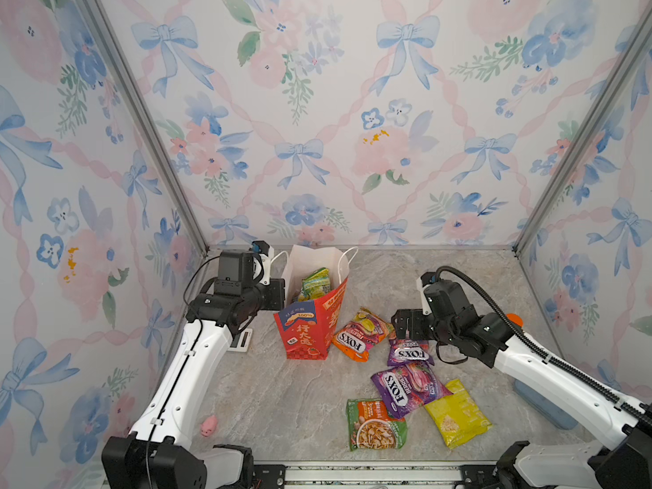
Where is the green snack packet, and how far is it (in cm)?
(317, 284), 91.6 cm
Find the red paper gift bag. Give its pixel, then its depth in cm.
(316, 276), 90.9 cm
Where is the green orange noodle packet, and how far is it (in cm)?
(371, 427), 82.2 cm
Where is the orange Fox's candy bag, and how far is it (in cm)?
(355, 338), 94.9 cm
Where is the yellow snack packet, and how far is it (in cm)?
(459, 420), 82.2 cm
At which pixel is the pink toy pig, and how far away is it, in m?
(208, 426), 0.811 m
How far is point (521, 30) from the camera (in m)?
0.76
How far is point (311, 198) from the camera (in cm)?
111.0
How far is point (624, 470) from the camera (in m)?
0.41
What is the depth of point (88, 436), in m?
0.70
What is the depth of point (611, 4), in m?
0.72
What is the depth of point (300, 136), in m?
0.95
